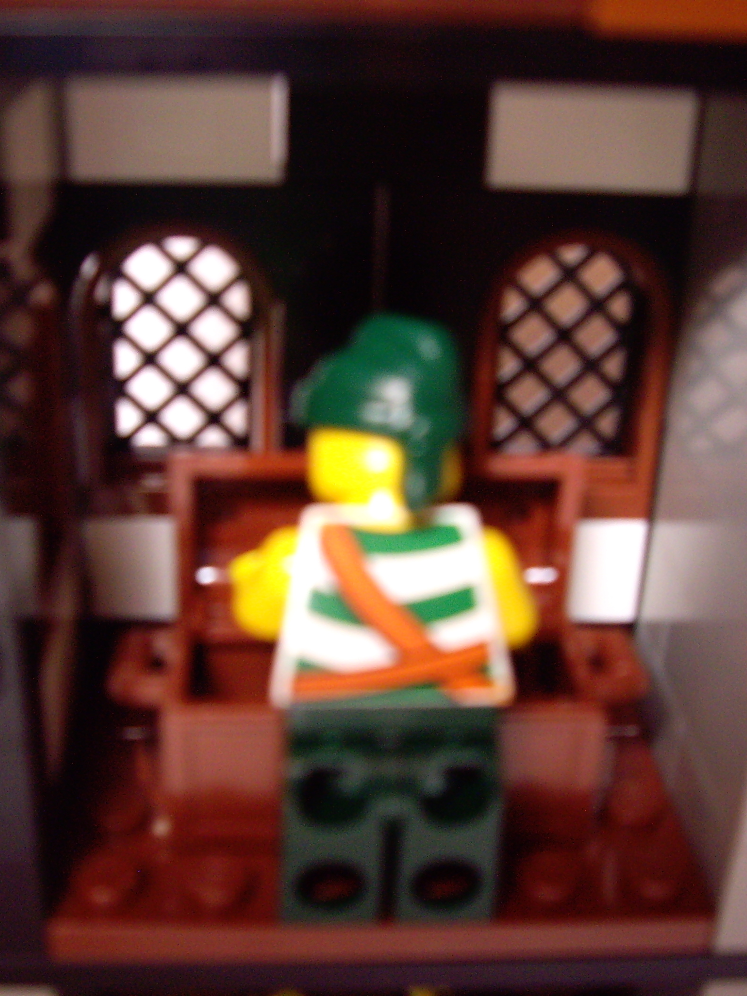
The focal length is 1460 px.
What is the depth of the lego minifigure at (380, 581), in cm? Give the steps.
Edges: (365, 319), (460, 919)
True size: about 4.2 cm
Size in pixels = sqrt((460 - 365)^2 + (919 - 319)^2) = 607 px
Depth = focal length * true size / size in pixels = 1460 * 4.2 / 607 = 10.1 cm
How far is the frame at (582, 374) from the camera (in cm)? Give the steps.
Edges: (582, 231), (582, 516)
True size: about 2.4 cm
Size in pixels = 516 - 231 = 285 px
Depth = focal length * true size / size in pixels = 1460 * 2.4 / 285 = 12.3 cm
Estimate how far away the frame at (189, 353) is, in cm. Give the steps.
Edges: (162, 226), (162, 512)
True size: about 2.4 cm
Size in pixels = 512 - 226 = 286 px
Depth = focal length * true size / size in pixels = 1460 * 2.4 / 286 = 12.3 cm
